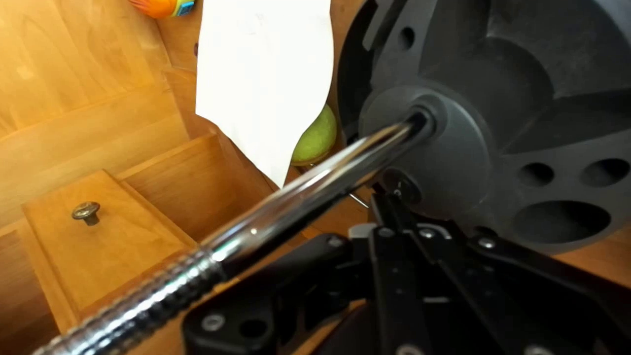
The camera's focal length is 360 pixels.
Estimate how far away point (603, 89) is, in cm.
15.8
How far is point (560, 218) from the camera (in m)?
0.17
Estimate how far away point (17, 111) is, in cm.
42.6
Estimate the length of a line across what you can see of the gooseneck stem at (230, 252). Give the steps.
Physical size ≈ 1.3 cm
Endpoints: (217, 232), (243, 272)
Size in the image = √((243 − 217)² + (272 − 232)²) = 48 px
